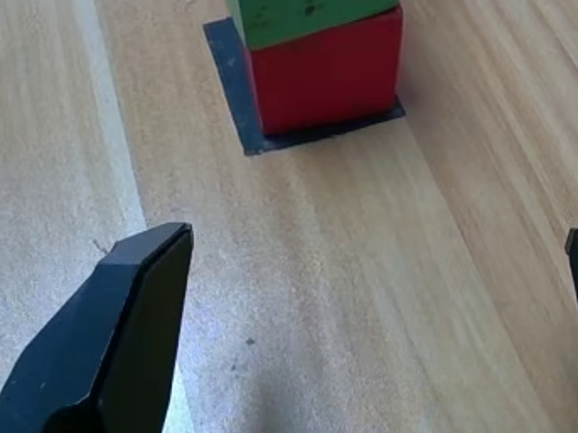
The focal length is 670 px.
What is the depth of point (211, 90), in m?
0.21
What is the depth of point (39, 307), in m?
0.17
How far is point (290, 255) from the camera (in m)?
0.18
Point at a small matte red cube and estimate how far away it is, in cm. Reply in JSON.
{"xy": [329, 69], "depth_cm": 17.9}
